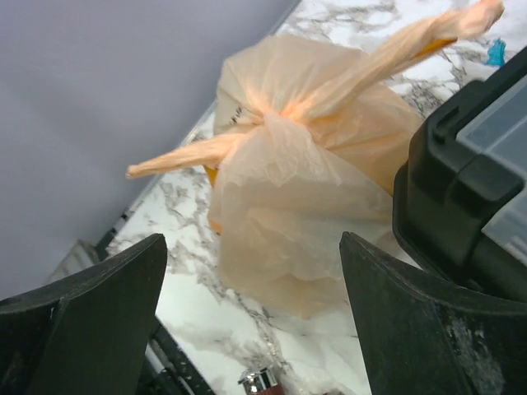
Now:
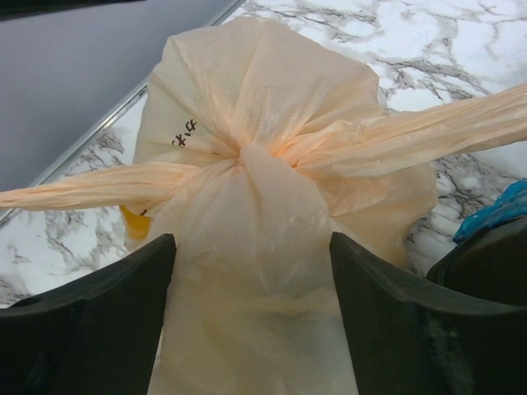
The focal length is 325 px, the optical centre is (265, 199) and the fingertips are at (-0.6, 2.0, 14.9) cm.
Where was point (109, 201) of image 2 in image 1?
[196, 160]
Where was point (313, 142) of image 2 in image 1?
[305, 104]
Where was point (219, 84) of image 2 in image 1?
[251, 81]
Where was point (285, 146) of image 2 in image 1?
[290, 112]
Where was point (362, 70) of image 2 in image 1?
[351, 56]
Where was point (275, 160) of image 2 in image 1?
[282, 118]
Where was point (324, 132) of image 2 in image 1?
[312, 96]
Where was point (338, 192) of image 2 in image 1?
[322, 130]
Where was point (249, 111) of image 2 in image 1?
[267, 93]
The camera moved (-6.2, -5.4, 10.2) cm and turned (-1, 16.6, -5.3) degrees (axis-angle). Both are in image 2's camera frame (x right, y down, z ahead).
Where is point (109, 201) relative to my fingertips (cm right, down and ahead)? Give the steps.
In image 1: (196, 160)
Lens distortion: small
Without the rotation = (196, 160) rotated by (1, -16.6, 5.3) degrees = (93, 138)
Disparity in y = 138 − 201 = -63 px
Pixels from centre = 138 − 199 = -61 px
Depth = (focal length × move down − pixels from centre × move ahead) / disparity = (325 × (-5.4) − (-61) × 10.2) / (-63) = (-1755 − (-622.2)) / (-63) = -1132.8 / (-63) = 18.0 cm
Right of the camera = (x − centre x) × depth / focal length = (109 − 265) × 18.0 / 325 = -8.6 cm
Down from the camera = (y − centre y) × depth / focal length = (201 − 199) × 18.0 / 325 = 0.1 cm
Offset = (right, down, depth) − fingertips = (-8.6, 0.1, 18.0) − (-0.6, 2.0, 14.9) = (-8.0, -1.9, 3.1) cm
Between the fingers? no
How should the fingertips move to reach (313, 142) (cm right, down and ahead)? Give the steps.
In image 1: (305, 104)
Lens distortion: small
Without the rotation = (305, 104) rotated by (1, -16.6, 5.3) degrees = (219, 97)
Disparity in x = 219 − 313 = -94 px
Pixels from centre = 219 − 265 = -46 px
Depth = (focal length × move right − pixels from centre × move ahead) / disparity = (325 × (-6.2) − (-46) × 10.2) / (-94) = (-2015 − (-469.2)) / (-94) = -1545.8 / (-94) = 16.4 cm
Right of the camera = (x − centre x) × depth / focal length = (313 − 265) × 16.4 / 325 = 2.4 cm
Down from the camera = (y − centre y) × depth / focal length = (142 − 199) × 16.4 / 325 = -2.9 cm
Offset = (right, down, depth) − fingertips = (2.4, -2.9, 16.4) − (-0.6, 2.0, 14.9) = (3.0, -4.9, 1.5) cm
Between the fingers? no
